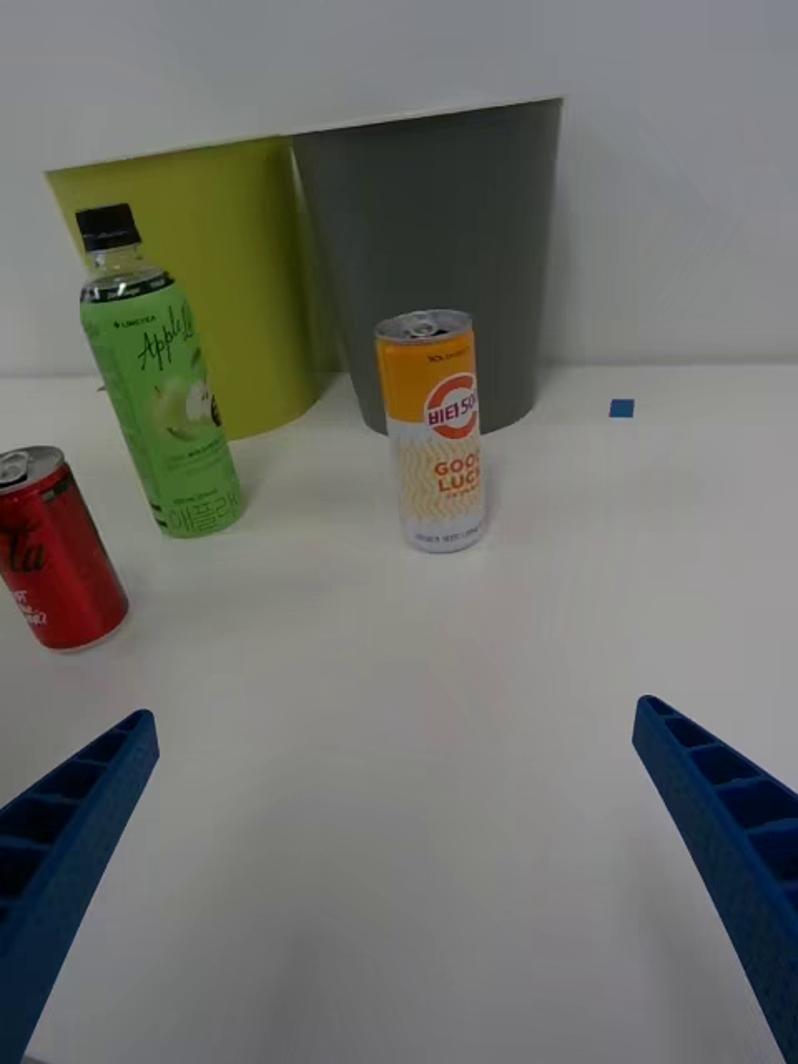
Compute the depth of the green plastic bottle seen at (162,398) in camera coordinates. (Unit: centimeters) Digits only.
39.6
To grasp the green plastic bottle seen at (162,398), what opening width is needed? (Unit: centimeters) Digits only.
6.1
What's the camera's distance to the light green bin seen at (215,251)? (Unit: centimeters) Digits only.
49.5
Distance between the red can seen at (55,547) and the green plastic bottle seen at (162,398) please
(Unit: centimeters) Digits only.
11.5
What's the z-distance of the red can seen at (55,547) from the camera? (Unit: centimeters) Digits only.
33.1
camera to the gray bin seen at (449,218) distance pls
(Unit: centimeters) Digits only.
43.0
